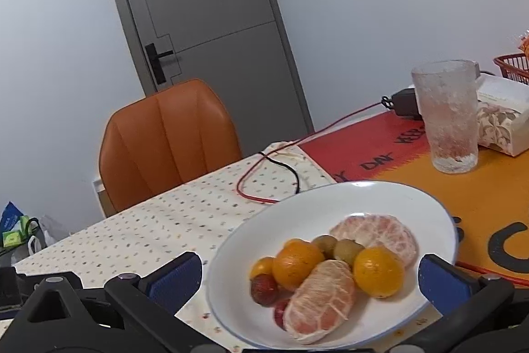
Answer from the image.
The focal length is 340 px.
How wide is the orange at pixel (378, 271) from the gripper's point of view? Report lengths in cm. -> 3.7 centimetres
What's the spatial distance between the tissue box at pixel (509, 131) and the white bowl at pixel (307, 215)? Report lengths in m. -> 0.269 metres
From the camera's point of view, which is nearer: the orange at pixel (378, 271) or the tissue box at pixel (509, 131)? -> the orange
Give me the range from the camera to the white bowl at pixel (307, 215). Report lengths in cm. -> 35.3 centimetres
